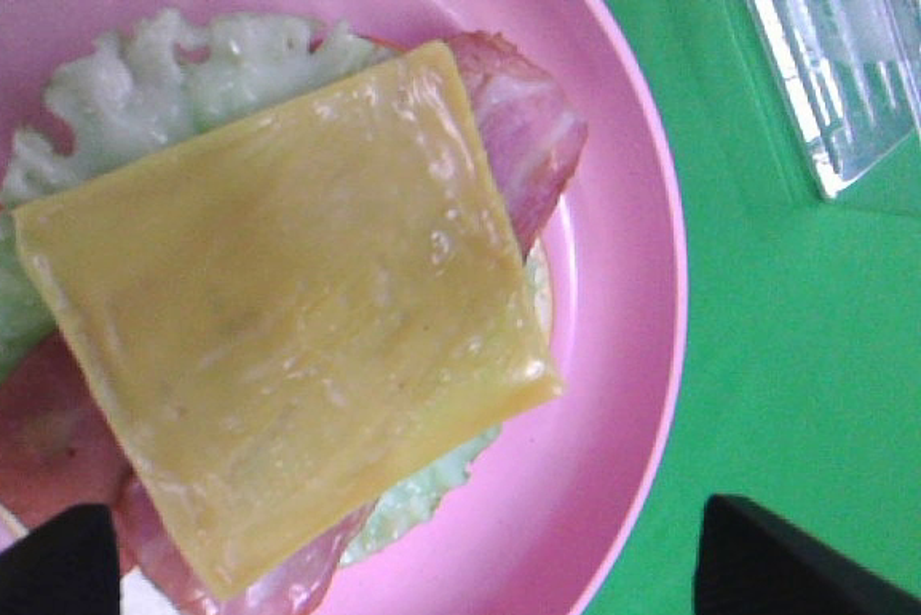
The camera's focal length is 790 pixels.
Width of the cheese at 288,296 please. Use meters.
0.089m.
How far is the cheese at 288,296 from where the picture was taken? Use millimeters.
154mm.
